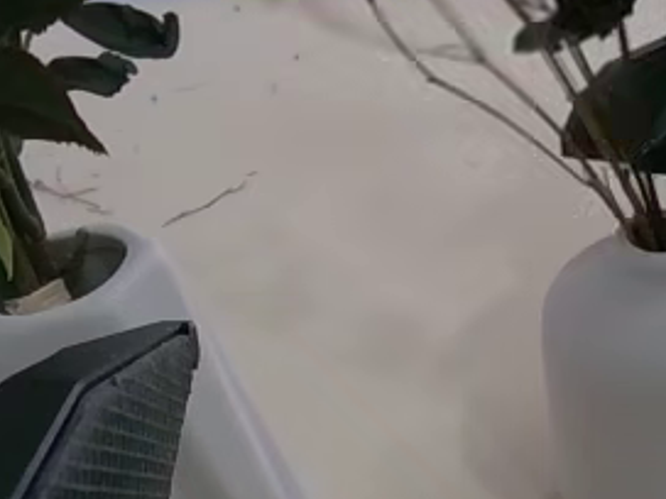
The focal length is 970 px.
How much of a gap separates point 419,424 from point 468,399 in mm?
21

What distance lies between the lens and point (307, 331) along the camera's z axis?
429 millimetres

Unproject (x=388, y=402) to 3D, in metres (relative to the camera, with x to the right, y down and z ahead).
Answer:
(0.022, 0.059, 0.371)

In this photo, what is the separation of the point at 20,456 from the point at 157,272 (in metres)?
0.13

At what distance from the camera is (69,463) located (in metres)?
0.07

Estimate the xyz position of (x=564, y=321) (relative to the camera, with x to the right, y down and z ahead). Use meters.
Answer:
(0.061, 0.019, 0.249)

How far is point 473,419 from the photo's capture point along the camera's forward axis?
13.74 inches

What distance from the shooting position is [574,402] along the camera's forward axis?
25.0 cm

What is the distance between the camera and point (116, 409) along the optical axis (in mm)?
83

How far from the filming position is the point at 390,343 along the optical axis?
404 millimetres

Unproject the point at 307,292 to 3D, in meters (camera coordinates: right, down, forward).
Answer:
(-0.011, 0.020, 0.456)

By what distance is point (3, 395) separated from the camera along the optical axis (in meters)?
0.08

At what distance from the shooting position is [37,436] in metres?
0.07

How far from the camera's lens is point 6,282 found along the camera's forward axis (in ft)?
0.65
